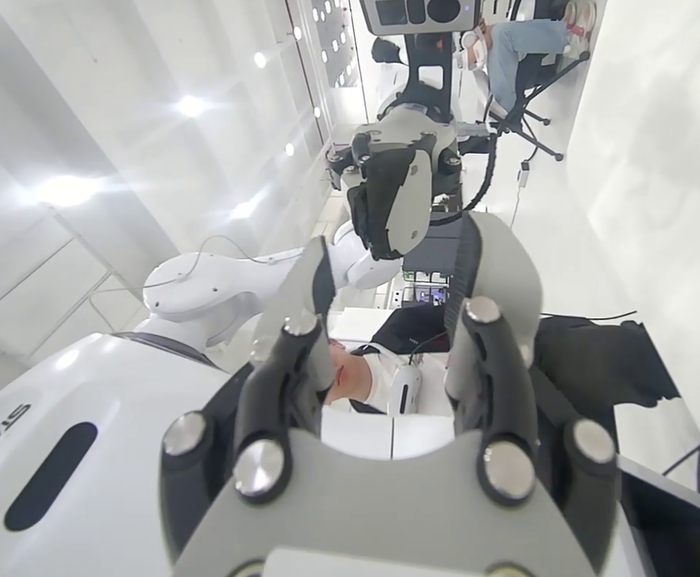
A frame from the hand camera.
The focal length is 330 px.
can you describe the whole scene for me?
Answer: a grey and black two-fingered gripper fills the front of the view, with white robot arms and equipment beyond it. the room is bright, with white walls and lots of small ceiling lights. someone in light blue trousers is sitting near the top right, and another person is partly hidden behind the gripper.
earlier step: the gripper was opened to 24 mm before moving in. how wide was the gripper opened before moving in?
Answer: it was opened to 24 mm.
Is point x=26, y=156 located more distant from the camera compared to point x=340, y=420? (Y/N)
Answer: Y.
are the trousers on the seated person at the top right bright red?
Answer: no, they're light blue
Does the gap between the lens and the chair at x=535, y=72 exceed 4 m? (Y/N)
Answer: N.
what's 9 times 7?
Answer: it's 63
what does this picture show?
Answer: it's a view past a grey and black gripper toward white robot parts in a bright white room, with people partly visible.
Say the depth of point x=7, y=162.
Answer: The camera sees point x=7, y=162 at a depth of 2.72 m.
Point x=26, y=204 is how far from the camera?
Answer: Point x=26, y=204 is at a depth of 2.90 m.
